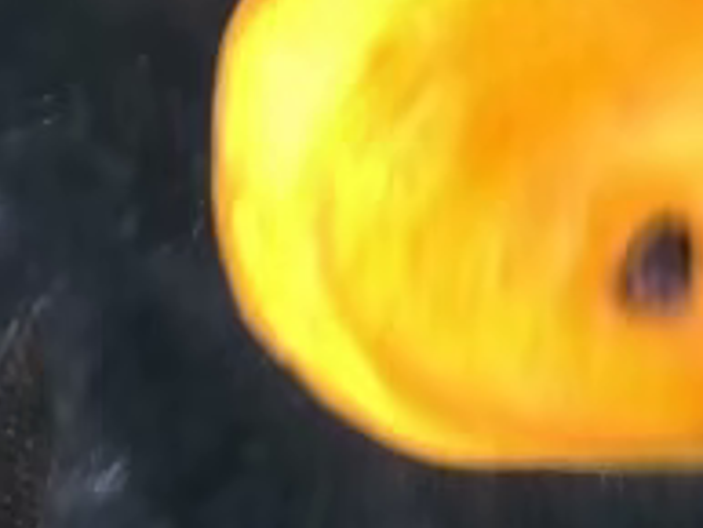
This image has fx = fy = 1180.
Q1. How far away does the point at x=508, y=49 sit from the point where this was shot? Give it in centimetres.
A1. Approx. 8.8cm.

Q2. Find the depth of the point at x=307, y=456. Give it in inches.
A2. Approx. 5.9in.

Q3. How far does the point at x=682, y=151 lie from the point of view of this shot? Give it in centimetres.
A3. Approx. 8.6cm.

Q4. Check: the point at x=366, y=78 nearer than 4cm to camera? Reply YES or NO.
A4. NO.

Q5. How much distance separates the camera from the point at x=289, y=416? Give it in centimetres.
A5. Approx. 14.8cm.

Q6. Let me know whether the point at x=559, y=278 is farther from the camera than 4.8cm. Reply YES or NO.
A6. YES.

